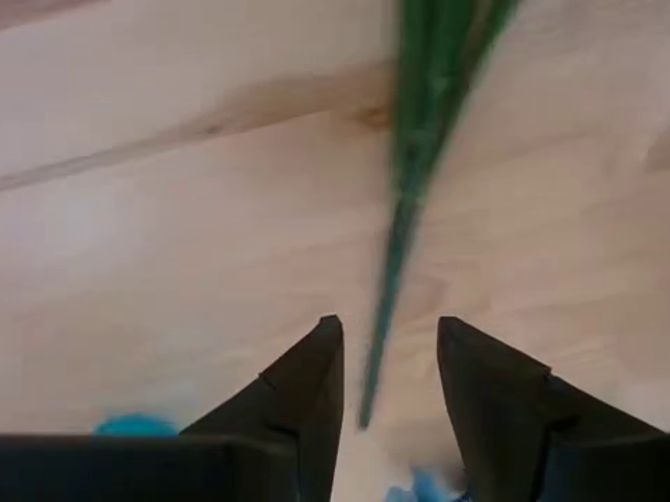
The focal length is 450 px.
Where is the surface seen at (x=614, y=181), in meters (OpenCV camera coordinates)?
(0.101, -0.025, 0.156)

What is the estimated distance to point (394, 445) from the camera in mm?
212

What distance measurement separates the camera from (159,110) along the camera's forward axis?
0.157 meters

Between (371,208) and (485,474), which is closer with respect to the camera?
(485,474)

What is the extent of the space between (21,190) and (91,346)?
0.070 metres

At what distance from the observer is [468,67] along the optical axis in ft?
0.475

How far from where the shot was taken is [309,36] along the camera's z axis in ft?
0.475

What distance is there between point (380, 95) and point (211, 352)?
0.412ft

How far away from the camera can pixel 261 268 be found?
179mm

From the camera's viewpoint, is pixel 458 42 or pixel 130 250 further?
pixel 130 250

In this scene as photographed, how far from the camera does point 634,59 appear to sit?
0.140 meters

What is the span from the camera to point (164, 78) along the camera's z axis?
0.502ft

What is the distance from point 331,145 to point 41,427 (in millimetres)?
193

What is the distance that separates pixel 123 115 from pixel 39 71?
2.9cm

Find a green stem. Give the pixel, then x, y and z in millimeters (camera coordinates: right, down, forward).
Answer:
[385, 321], at (21, 29, 185)

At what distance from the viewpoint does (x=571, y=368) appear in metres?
0.190

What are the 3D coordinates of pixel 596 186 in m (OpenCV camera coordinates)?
(0.095, -0.023, 0.158)

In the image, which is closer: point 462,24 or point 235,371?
point 462,24
